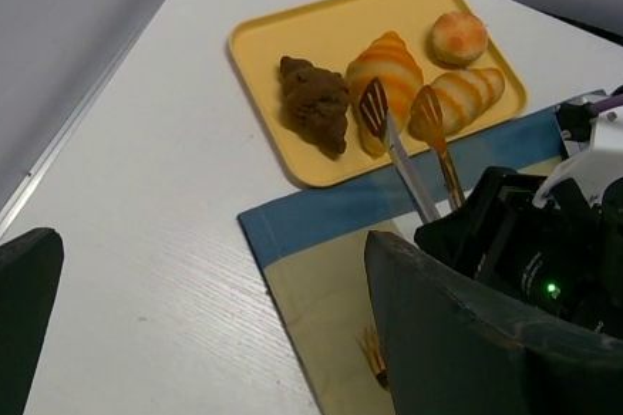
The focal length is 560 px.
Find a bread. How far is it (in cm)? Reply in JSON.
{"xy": [458, 33], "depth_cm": 63.9}
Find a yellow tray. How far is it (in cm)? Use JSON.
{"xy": [329, 31], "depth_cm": 66.7}
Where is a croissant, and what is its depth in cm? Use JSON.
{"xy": [386, 61], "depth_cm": 60.0}
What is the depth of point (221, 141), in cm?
59.8
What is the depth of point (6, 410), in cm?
11.7
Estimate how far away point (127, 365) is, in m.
0.50
